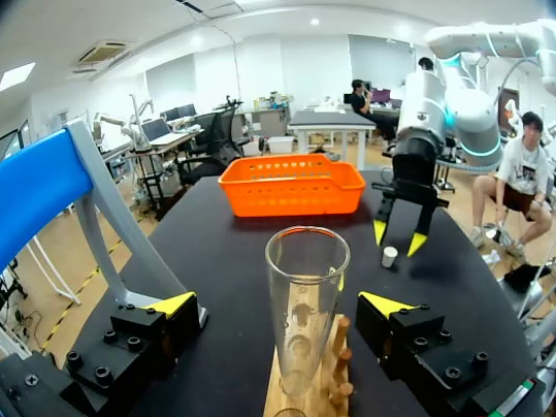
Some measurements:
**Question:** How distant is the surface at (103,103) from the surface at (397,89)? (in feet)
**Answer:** They're about 23.1 ft apart.

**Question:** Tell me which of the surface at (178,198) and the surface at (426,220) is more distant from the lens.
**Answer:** The surface at (178,198) is farther.

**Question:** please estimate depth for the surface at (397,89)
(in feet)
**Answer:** The surface at (397,89) sits about 13.9 ft away.

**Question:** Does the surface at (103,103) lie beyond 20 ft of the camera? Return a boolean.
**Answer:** false

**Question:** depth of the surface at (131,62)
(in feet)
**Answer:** The depth is 10.4 ft.

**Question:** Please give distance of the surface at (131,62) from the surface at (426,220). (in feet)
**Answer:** approx 18.1 ft

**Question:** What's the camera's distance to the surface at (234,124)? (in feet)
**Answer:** Around 12.2 ft.

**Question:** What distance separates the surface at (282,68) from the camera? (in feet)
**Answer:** Somewhere near 14.0 ft.

